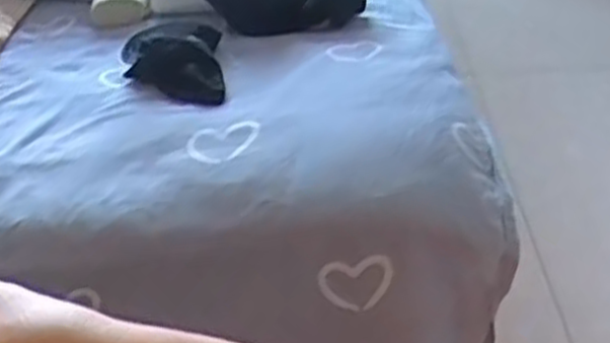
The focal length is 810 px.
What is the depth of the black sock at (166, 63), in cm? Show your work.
Edge pixels: (123, 74), (223, 74)
Physical span ≈ 7.9 cm
Span in pixels = 223 − 123 = 100 px
Distance from the camera = focal length × physical span ÷ span in pixels = 810 × 7.9 ÷ 100 = 64.0 cm
